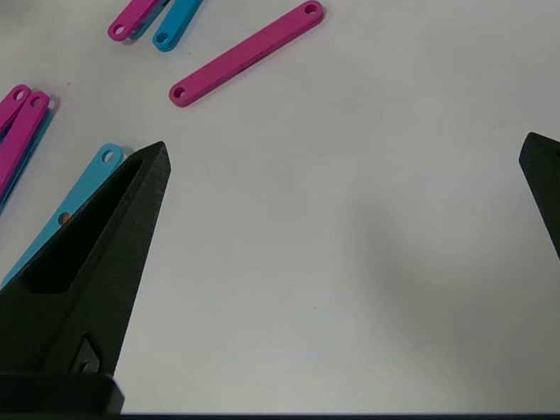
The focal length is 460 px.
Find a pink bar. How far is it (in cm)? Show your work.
Pixel: (304, 17)
Endpoints: (172, 101), (322, 6)
Apparent size = √((322 - 172)² + (101 - 6)²) = 178 px
Actual size ≈ 12.8 cm
Depth = focal length · actual size / apparent size = 460 · 12.8 / 178 = 33.1 cm
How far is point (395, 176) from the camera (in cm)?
27.9
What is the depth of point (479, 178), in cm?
26.7
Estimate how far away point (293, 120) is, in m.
0.309
